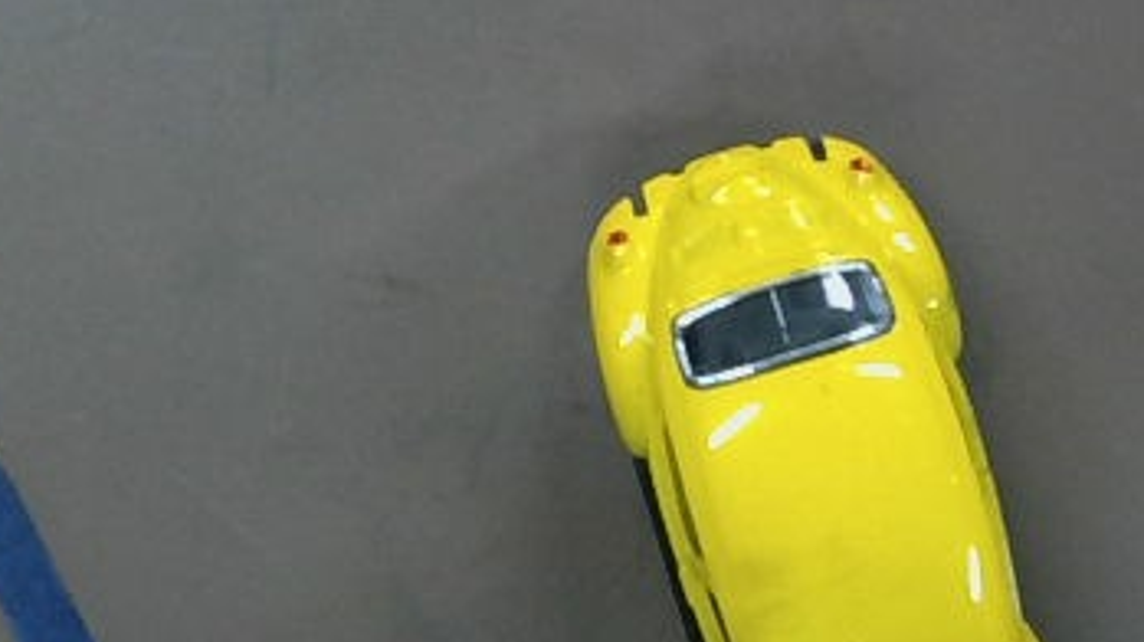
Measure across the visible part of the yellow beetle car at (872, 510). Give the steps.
Actual size ≈ 4.2 cm
Opposite edges: (670, 569), (991, 477)
Size in pixels = sqrt((991 - 670)^2 + (569 - 477)^2) = 334 px
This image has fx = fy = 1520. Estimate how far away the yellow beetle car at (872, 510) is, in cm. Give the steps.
Distance from the camera = focal length * actual size / size in pixels = 1520 * 4.2 / 334 = 19.1 cm
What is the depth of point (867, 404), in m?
0.181
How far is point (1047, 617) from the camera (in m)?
0.221
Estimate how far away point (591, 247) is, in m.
0.203
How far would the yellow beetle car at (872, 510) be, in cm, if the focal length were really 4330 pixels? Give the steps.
Distance from the camera = focal length * actual size / size in pixels = 4330 * 4.2 / 334 = 54.4 cm
